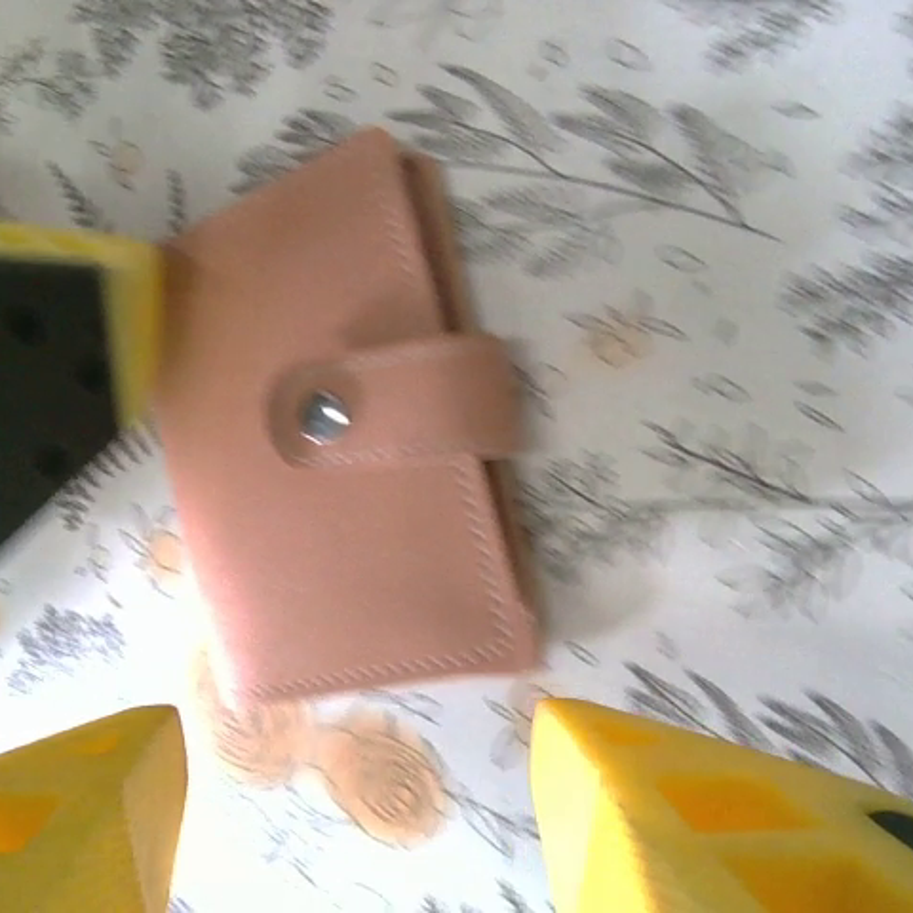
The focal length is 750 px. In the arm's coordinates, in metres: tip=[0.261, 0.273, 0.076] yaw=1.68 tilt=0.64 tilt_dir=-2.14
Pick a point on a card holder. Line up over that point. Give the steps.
Card holder: pixel (345, 552)
Spot straight below the gripper: (488, 639)
Error right in the picture: about -0.029 m
Error up in the picture: about 0.014 m
Picture right, in the arm's axes = (cos(yaw), sin(yaw)) = (cos(1.68), sin(1.68)) = (-0.109, 0.994)
Picture up, in the arm's axes = (-sin(yaw), cos(yaw)) = (-0.994, -0.109)
Move = error right * picture right + error up * picture up = -0.029 * (-0.109, 0.994) + 0.014 * (-0.994, -0.109) = (-0.011, -0.030) m
Goal = tip + move = (0.261, 0.273) + (-0.011, -0.030) = (0.250, 0.243) m
Distance to move = sqrt((-0.011)^2 + (-0.030)^2) = 0.032 m
Lined up before the move (within 0.02 m)? 0.032 >= 0.02, so no
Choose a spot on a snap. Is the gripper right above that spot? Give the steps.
Snap: pixel (316, 415)
Spot straight below the gripper: (488, 639)
Error right in the picture: about -0.032 m
Error up in the picture: about 0.041 m
Picture right, in the arm's axes = (cos(yaw), sin(yaw)) = (cos(1.68), sin(1.68)) = (-0.109, 0.994)
Picture up, in the arm's axes = (-sin(yaw), cos(yaw)) = (-0.994, -0.109)
Move = error right * picture right + error up * picture up = -0.032 * (-0.109, 0.994) + 0.041 * (-0.994, -0.109) = (-0.037, -0.036) m
Goal = tip + move = (0.261, 0.273) + (-0.037, -0.036) = (0.224, 0.237) m
Distance to move = sqrt((-0.037)^2 + (-0.036)^2) = 0.052 m
Lined up (within 0.02 m)? 0.052 >= 0.02, so no
